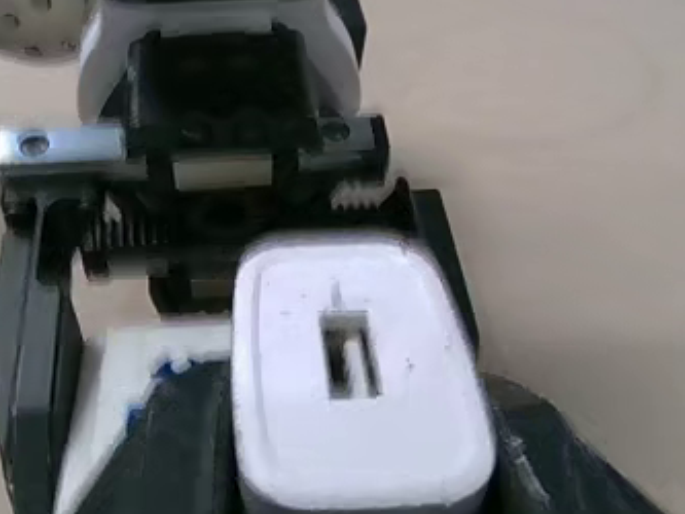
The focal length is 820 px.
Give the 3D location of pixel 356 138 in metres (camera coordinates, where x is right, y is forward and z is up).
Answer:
(0.003, 0.161, 0.023)

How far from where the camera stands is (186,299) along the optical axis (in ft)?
0.57

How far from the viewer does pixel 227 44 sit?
16.0cm

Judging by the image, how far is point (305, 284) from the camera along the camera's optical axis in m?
0.09

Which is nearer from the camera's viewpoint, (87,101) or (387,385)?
(387,385)

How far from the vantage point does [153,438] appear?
0.241 feet

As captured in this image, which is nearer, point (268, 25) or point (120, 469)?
point (120, 469)

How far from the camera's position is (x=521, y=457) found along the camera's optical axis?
72 mm

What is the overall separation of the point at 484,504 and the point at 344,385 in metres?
0.02

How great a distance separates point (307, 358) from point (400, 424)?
11 millimetres

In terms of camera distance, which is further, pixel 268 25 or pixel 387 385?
pixel 268 25

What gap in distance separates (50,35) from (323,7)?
10.6 centimetres

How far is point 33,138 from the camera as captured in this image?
0.15 m

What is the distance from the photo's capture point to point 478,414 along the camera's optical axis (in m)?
0.07

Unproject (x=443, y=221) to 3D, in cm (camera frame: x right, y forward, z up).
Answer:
(2.0, 16.5, 0.7)

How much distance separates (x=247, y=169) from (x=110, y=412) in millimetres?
52

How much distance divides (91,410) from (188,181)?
47 mm

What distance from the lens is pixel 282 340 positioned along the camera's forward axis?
7.9 centimetres

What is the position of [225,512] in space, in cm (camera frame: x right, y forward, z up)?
(-1.0, 6.5, -2.1)

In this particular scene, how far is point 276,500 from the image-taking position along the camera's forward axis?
0.07 metres
